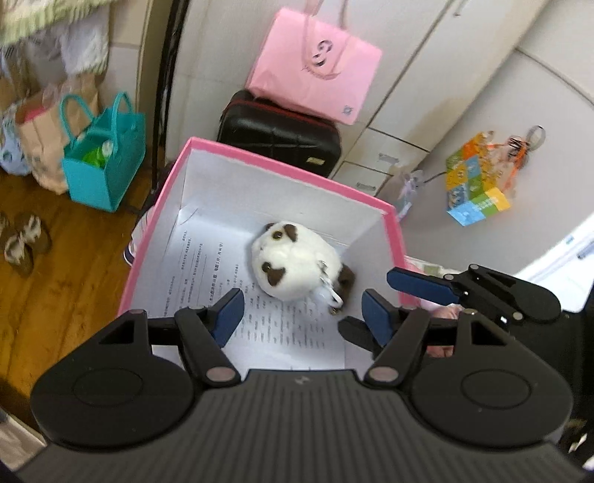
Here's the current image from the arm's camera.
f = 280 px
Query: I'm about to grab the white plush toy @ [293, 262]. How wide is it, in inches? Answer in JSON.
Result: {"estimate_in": 2.8}
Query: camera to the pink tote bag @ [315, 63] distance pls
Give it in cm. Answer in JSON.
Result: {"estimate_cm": 64.5}
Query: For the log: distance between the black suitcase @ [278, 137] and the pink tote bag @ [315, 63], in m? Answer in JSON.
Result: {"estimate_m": 0.231}
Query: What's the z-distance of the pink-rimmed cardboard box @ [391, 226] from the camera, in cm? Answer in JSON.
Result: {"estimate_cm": 26.2}
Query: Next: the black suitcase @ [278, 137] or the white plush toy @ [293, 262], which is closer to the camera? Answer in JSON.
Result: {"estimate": "white plush toy"}
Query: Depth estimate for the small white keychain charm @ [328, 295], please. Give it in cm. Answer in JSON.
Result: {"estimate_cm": 25.0}
